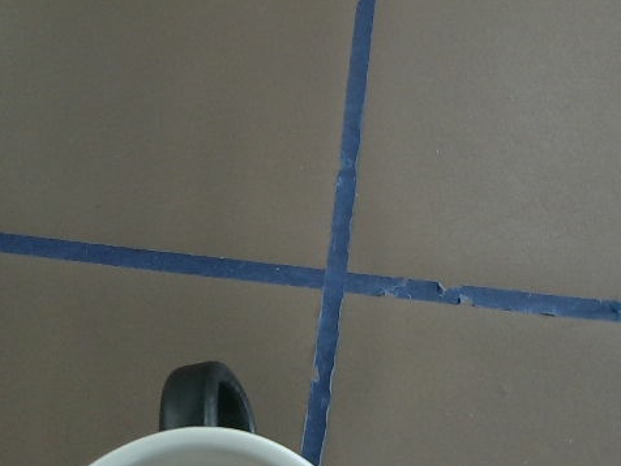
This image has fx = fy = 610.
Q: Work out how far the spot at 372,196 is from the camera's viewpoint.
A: Roughly 297 millimeters
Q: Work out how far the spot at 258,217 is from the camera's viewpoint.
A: Roughly 296 millimeters
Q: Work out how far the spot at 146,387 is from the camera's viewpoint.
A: Roughly 270 millimeters
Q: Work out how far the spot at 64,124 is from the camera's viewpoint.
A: Roughly 321 millimeters
